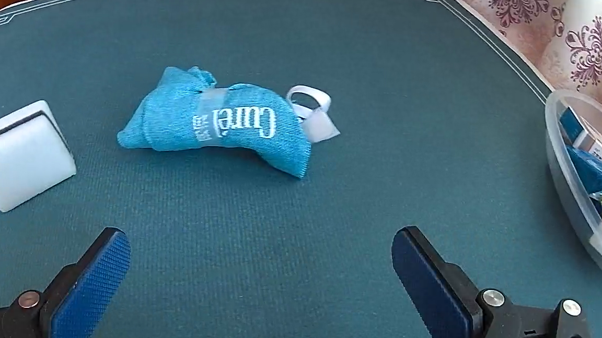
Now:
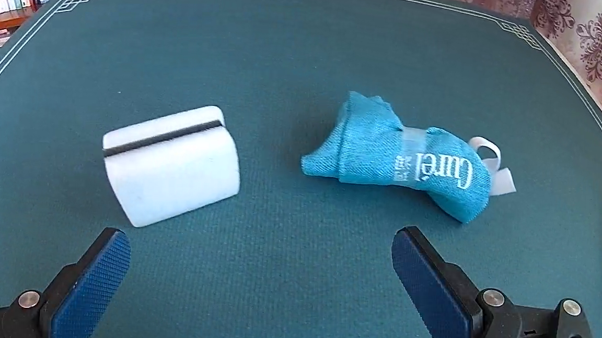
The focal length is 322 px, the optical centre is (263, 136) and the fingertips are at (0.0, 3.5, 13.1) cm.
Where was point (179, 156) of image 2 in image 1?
[13, 144]
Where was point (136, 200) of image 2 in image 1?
out of view
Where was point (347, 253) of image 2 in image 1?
[166, 216]
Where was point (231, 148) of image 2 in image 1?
[52, 133]
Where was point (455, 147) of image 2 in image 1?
[254, 98]
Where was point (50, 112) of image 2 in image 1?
out of view
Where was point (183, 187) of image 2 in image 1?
[23, 172]
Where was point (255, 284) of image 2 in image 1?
[85, 249]
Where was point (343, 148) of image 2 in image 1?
[144, 118]
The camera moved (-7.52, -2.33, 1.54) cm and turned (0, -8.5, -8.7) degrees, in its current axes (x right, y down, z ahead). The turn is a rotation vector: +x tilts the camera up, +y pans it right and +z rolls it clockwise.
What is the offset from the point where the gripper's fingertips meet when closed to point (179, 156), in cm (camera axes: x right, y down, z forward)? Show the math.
Same point in image 1: (13, 144)
Lens distortion: too large to triangulate
Depth ≈ 13.6 cm
Right of the camera = (x − centre x) × depth ÷ focal length = (179 − 263) × 13.6 ÷ 322 = -3.5 cm
Down from the camera = (y − centre y) × depth ÷ focal length = (156 − 136) × 13.6 ÷ 322 = 0.8 cm
Offset = (right, down, depth) − fingertips = (-3.5, 0.8, 13.6) − (0.0, 3.5, 13.1) = (-3.5, -2.7, 0.5) cm
Between the fingers? no
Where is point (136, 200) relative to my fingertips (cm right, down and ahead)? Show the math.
Same point in image 1: out of view, so can't triangulate
Depth ≈ 13.8 cm
Right of the camera ≈ -5.8 cm
Down from the camera ≈ 2.9 cm
Offset = (right, down, depth) − fingertips = (-5.8, 2.9, 13.8) − (0.0, 3.5, 13.1) = (-5.8, -0.6, 0.7) cm
Between the fingers? no
